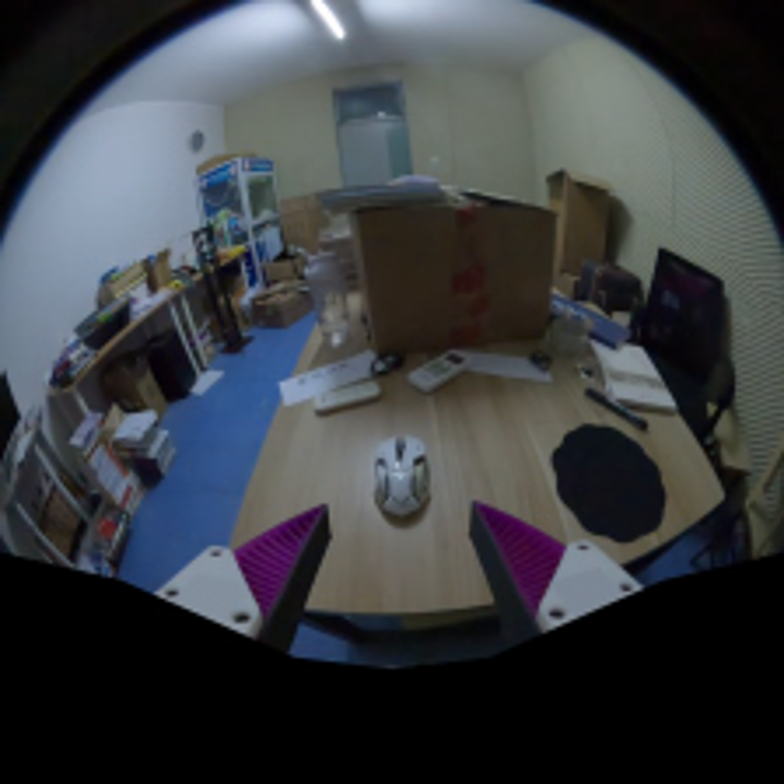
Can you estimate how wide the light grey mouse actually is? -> 6.4 centimeters
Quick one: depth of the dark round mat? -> 34.3 centimeters
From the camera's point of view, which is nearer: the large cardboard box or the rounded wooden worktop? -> The rounded wooden worktop
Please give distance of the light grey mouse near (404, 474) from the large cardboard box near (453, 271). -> 39.7 centimeters
